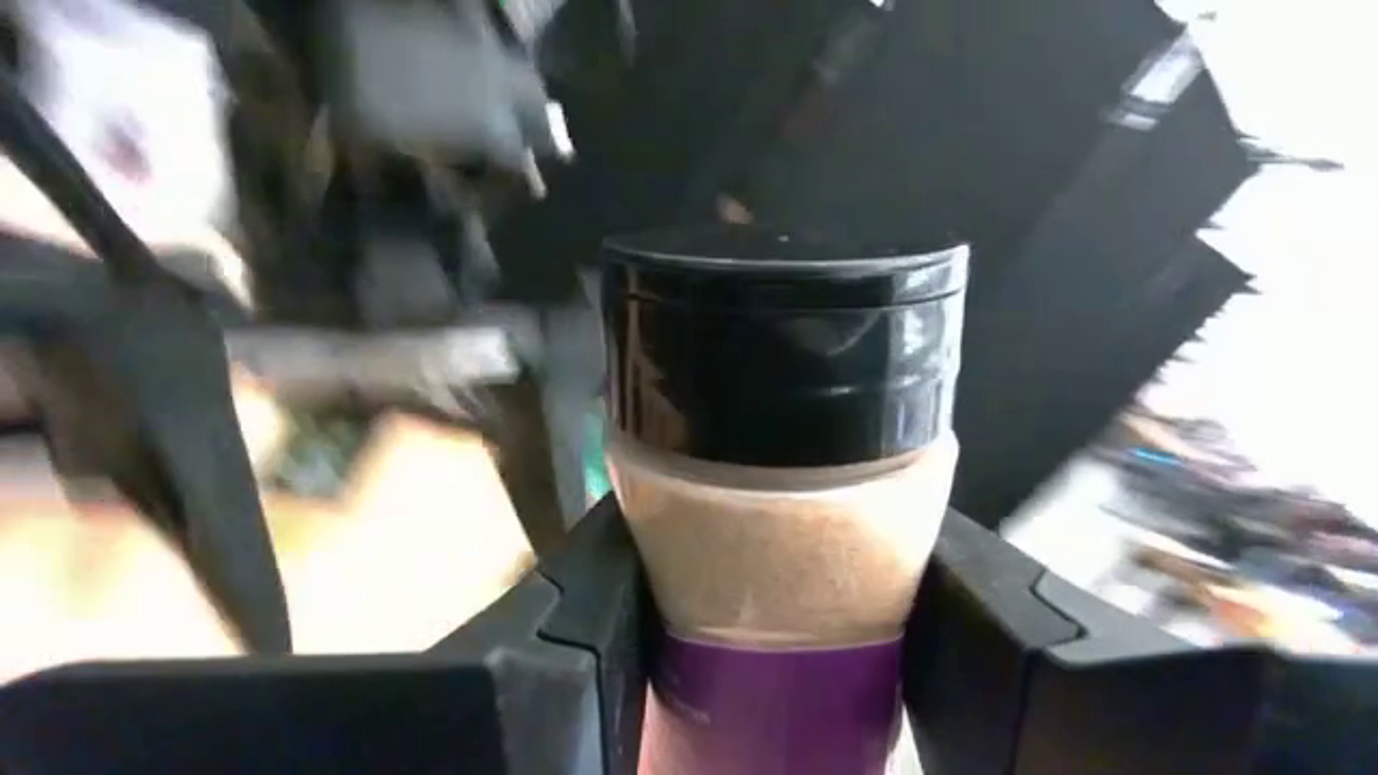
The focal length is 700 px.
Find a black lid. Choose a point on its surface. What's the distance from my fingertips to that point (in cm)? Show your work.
Where the fingertips would meet: pixel (762, 509), depth ≈ 10.9 cm
Black lid: pixel (782, 334), depth ≈ 6.9 cm
Ahead = object depth - fingertip depth = 6.9 - 10.9 = -4.0 cm
Right of the fingertips ≈ -0.2 cm
Down from the fingertips ≈ -2.4 cm
Straight-line distance = √(ahead² + right² + down²) = √((-4.0)² + (-0.2)² + (-2.4)²) = 4.7 cm
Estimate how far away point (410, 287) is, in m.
0.192
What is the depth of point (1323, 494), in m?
3.202
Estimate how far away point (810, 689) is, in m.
0.079
